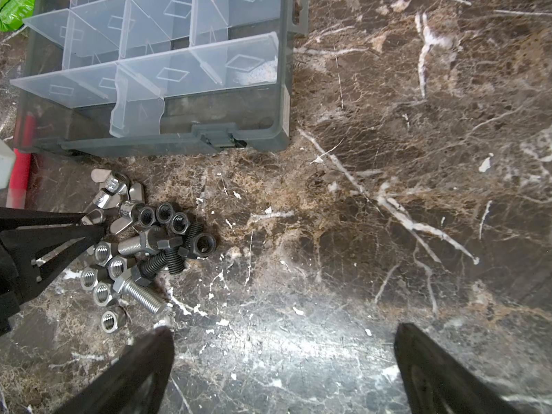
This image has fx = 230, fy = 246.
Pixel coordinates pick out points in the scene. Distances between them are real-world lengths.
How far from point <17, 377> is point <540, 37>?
Close to 0.610 m.
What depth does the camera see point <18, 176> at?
0.316 m from the camera.
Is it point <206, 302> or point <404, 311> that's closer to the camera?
Point <404, 311> is closest.
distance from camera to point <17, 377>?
Roughly 0.297 m from the viewpoint.
